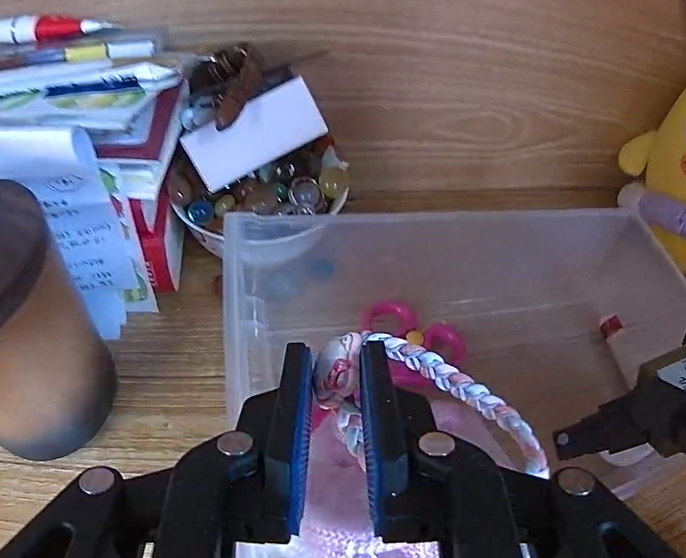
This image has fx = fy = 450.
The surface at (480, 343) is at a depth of 26.4 cm.
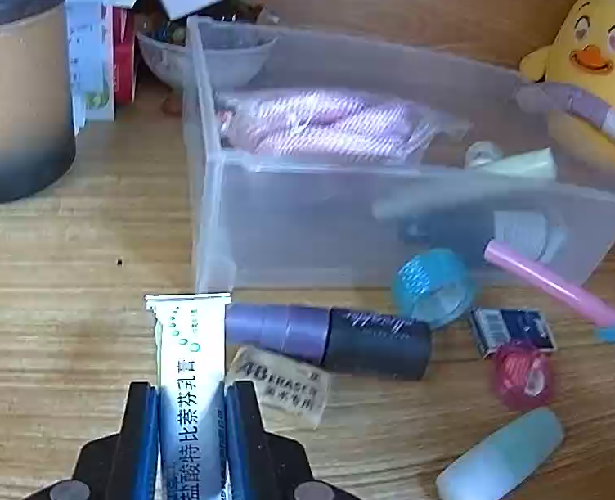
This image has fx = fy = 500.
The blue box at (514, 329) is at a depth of 24.4 cm.
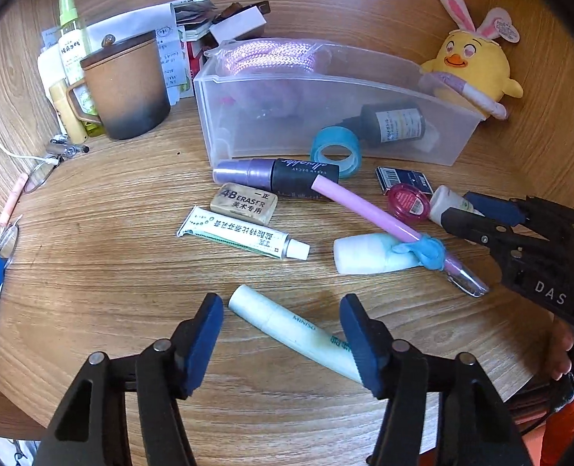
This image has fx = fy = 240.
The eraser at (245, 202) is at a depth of 15.1 cm.
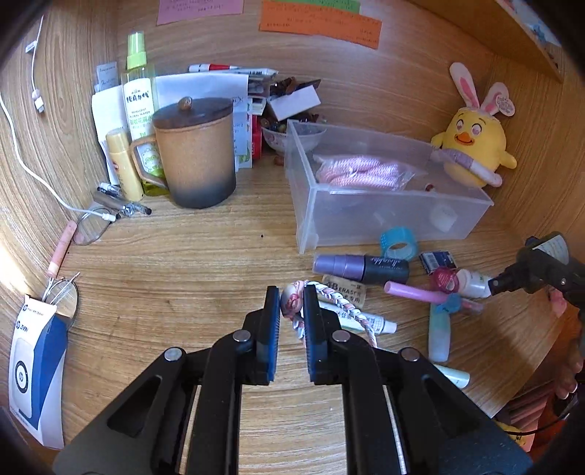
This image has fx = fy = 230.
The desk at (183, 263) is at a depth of 19.5 cm.
